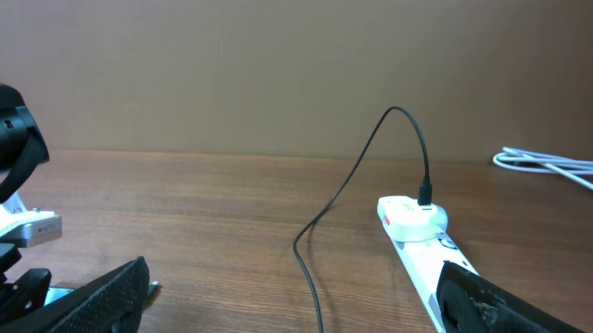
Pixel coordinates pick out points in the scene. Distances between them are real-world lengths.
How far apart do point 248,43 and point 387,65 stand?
26.2 centimetres

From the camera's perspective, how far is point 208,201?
19.09 inches

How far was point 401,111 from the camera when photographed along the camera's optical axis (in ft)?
1.889

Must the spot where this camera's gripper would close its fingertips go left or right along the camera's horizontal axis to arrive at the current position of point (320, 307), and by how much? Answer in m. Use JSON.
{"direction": "right", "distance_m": 0.027}

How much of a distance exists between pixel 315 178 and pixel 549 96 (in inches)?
17.62

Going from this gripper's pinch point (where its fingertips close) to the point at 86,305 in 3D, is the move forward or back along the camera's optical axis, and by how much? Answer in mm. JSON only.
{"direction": "back", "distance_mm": 28}

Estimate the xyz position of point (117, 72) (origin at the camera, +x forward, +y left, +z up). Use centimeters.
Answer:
(62.3, 36.8, 19.5)

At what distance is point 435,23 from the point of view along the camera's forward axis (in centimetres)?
51.2

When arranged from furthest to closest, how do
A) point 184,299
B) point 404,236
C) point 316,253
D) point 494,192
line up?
point 494,192
point 316,253
point 404,236
point 184,299

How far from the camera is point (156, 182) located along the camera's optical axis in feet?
1.805

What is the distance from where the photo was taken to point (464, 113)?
1.868 ft

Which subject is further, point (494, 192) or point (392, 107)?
point (392, 107)

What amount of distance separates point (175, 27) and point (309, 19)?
25.5 cm

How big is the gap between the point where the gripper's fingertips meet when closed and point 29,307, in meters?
0.258

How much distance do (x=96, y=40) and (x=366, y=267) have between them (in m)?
0.657

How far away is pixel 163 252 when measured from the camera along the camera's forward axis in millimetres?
376

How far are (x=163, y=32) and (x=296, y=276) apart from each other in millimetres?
517

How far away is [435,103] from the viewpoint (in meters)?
0.569

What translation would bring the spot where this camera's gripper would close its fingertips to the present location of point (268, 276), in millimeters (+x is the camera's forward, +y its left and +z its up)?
(242, 28, -89)

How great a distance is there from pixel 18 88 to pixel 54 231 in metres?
0.584

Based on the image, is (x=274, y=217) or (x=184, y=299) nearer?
(x=184, y=299)

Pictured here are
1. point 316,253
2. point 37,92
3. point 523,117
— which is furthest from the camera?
point 37,92

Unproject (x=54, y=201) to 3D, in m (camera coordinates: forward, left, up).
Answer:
(0.496, 0.399, -0.059)

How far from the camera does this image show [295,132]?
631 mm

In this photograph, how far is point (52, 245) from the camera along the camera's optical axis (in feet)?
1.286

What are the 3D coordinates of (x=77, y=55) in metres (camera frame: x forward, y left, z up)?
(0.617, 0.448, 0.230)

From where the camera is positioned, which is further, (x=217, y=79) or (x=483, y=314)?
(x=217, y=79)
